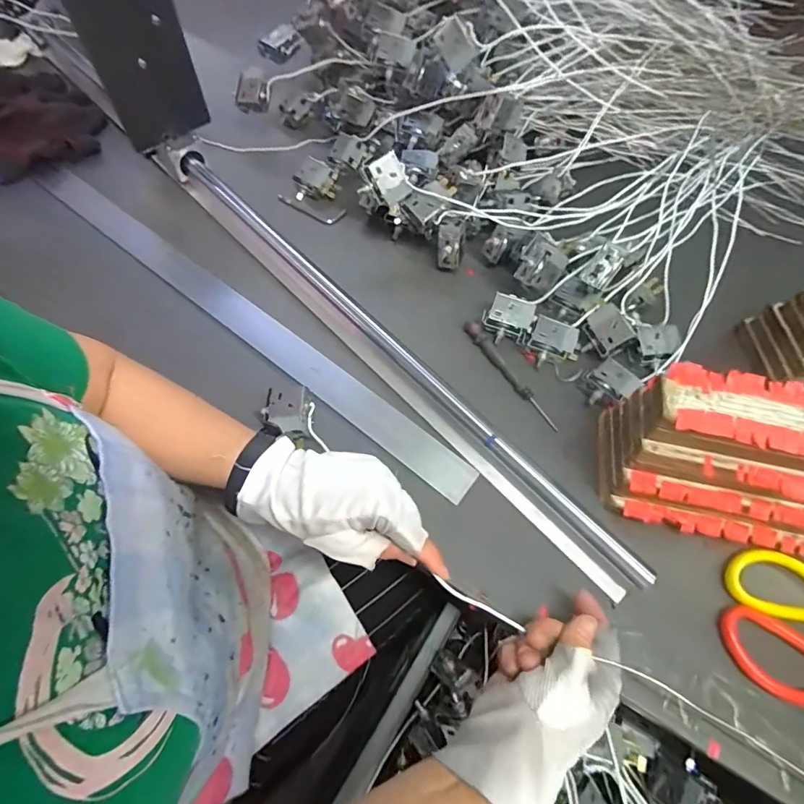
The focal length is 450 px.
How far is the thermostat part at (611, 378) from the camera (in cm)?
44.2
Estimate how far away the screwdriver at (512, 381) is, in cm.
45.6
